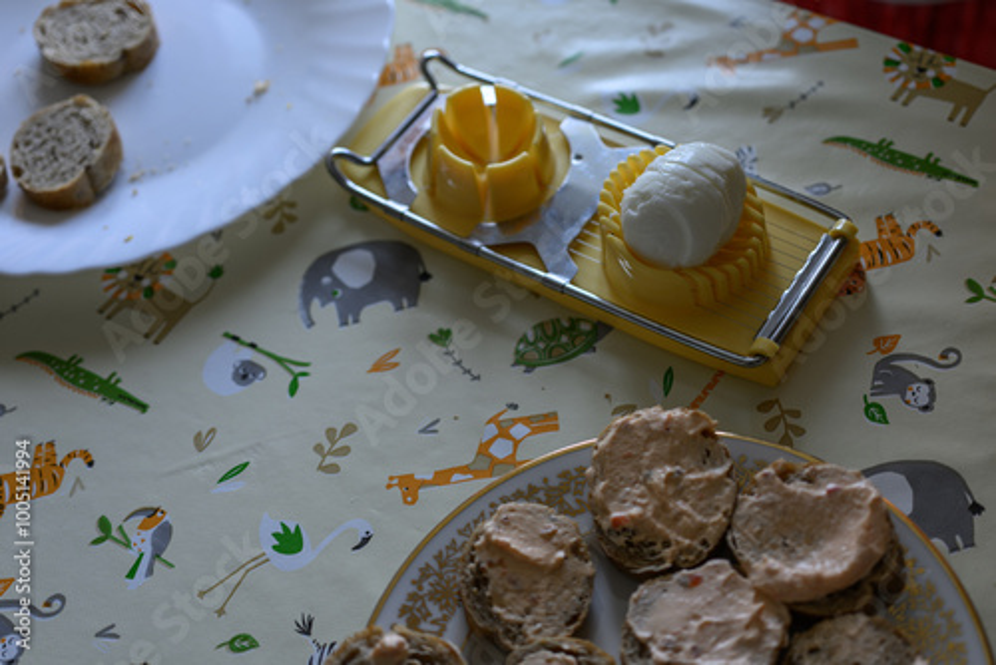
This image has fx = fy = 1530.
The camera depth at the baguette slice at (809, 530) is 476 millimeters.
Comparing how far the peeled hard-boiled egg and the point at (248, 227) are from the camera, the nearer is the peeled hard-boiled egg.
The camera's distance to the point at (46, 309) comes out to 601 millimeters.
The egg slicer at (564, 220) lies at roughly 586 millimeters from the camera.
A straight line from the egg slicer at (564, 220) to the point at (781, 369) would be 104 millimeters long.
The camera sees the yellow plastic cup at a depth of 599 millimeters.
